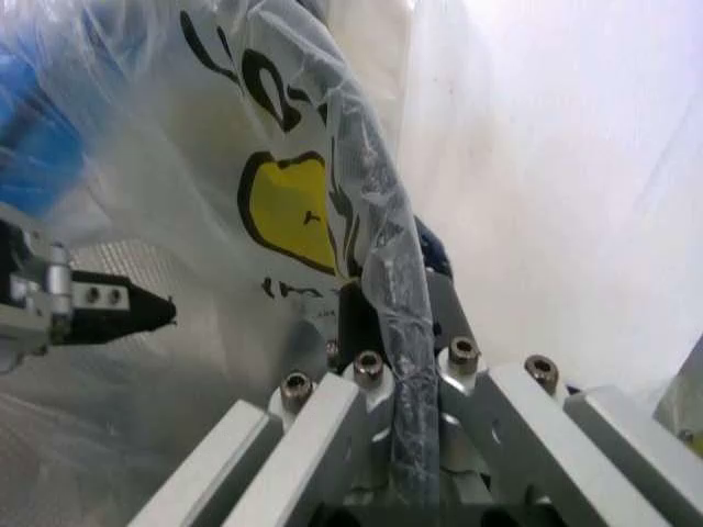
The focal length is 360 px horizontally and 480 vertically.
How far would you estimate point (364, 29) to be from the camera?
0.989 feet

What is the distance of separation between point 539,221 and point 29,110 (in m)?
0.40

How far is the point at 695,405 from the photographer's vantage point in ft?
1.39

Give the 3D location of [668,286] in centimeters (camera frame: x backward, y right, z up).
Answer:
(-37.3, 34.1, -1.7)

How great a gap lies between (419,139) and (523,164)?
10.5 centimetres

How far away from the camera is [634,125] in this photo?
328mm

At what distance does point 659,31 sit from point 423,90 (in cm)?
20.0

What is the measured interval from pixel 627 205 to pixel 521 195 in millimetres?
103

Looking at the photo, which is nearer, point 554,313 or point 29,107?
point 29,107

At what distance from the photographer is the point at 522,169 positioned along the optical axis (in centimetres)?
35.6

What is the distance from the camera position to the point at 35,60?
0.14 m

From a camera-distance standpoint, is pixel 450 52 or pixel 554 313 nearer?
pixel 450 52

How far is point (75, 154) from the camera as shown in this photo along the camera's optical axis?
6.44 inches

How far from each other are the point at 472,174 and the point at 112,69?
31.6 cm

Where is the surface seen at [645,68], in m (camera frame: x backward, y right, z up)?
(-0.311, 0.264, 0.130)

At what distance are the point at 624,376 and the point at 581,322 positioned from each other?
0.266ft

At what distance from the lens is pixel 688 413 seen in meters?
0.43

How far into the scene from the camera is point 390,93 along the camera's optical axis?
0.30m

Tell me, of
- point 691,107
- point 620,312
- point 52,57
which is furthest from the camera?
point 620,312

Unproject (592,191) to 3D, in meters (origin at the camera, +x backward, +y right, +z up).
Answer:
(-0.352, 0.245, 0.055)

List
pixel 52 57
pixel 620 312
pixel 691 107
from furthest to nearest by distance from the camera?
1. pixel 620 312
2. pixel 691 107
3. pixel 52 57

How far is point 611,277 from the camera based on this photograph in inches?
14.92

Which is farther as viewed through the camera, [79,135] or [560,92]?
[560,92]
